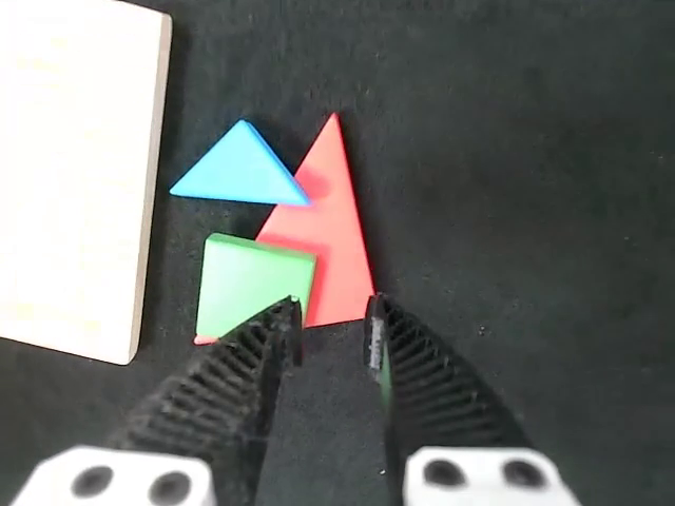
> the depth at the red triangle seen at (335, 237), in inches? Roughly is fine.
About 6in.
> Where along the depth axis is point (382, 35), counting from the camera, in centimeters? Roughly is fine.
Roughly 14cm.
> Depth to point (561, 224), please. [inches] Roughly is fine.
It's 6in away.
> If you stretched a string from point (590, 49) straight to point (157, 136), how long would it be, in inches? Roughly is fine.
5in
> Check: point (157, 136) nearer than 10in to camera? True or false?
True
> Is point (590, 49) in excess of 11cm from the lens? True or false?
True
